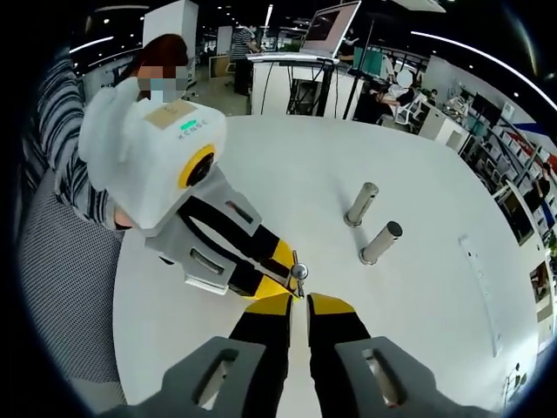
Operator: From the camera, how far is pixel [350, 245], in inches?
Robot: 8.6 inches.
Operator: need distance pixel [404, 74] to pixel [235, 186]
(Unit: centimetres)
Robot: 257.3 centimetres.
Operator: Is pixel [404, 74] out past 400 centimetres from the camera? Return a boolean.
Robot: False
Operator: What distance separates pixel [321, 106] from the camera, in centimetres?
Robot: 69.6 centimetres.
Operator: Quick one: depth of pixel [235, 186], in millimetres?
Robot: 259 millimetres.
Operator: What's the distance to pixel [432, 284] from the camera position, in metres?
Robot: 0.190 metres.
